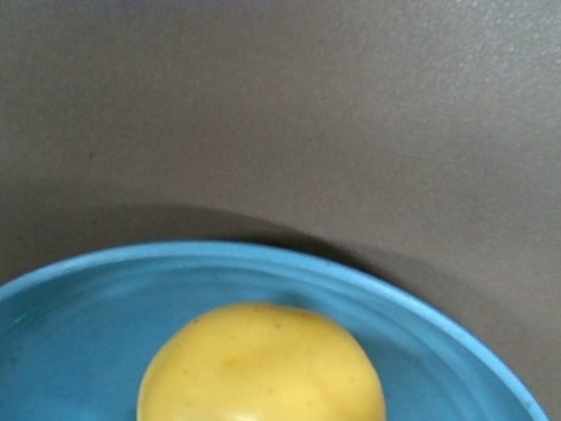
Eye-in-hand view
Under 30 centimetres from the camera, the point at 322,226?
yep
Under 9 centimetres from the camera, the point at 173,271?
nope
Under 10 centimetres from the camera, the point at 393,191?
nope
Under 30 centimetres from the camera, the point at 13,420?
yep
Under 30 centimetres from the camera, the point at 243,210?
yep
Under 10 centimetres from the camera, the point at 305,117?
nope
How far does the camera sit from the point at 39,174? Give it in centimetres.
15.4 centimetres
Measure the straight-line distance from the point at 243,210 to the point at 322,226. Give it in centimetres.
2.1 centimetres
